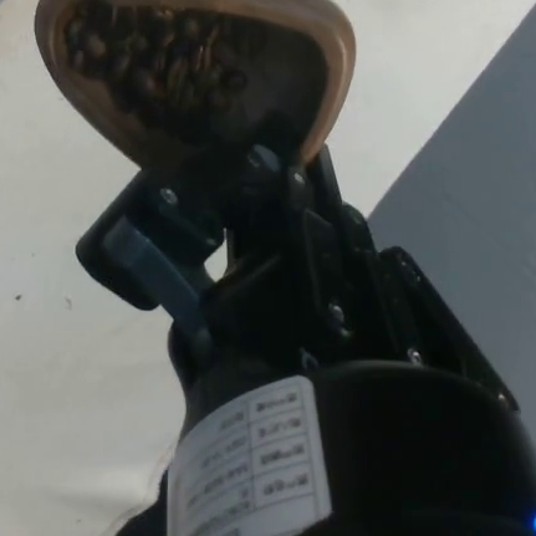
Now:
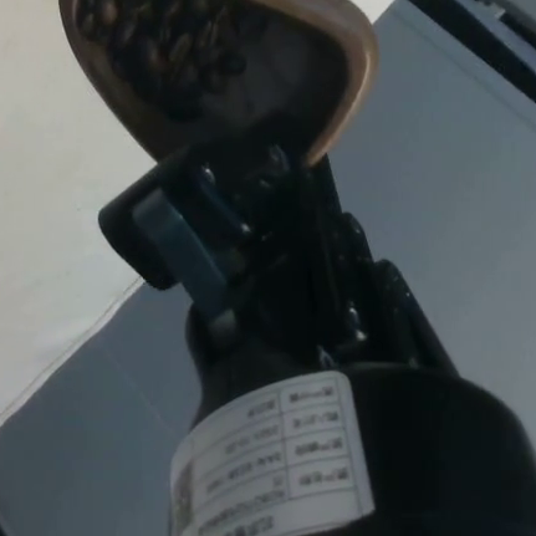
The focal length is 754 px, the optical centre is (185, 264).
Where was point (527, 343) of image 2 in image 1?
out of view
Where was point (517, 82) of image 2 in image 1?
out of view
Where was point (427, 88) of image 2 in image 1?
out of view
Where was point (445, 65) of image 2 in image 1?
out of view
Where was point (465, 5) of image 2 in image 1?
out of view
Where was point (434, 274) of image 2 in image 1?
out of view
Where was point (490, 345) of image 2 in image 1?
out of view
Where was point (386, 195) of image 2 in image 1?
out of view
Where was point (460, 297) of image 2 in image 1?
out of view
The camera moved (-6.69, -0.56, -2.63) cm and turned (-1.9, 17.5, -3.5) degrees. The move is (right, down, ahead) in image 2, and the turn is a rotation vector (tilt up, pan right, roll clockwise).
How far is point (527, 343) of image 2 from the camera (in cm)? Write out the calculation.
Match in image 1: out of view, so can't triangulate
Estimated depth: about 124.9 cm
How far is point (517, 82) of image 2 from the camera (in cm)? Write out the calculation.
Match in image 1: out of view, so can't triangulate
Estimated depth: about 130.8 cm
